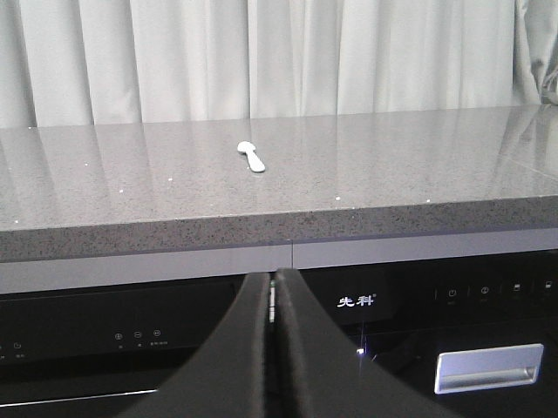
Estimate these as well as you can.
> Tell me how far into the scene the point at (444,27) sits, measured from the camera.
About 110.6cm
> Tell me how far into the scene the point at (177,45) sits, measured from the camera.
About 106.0cm
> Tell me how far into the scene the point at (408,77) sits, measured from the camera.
About 113.7cm
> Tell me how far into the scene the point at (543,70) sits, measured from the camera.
About 117.3cm
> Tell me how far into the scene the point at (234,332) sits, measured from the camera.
About 8.6cm
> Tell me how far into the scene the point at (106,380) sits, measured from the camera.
About 58.7cm
